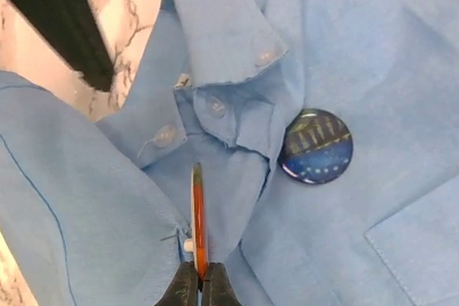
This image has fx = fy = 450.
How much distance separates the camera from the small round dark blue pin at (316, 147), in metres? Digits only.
0.240

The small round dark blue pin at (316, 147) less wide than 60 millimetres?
yep

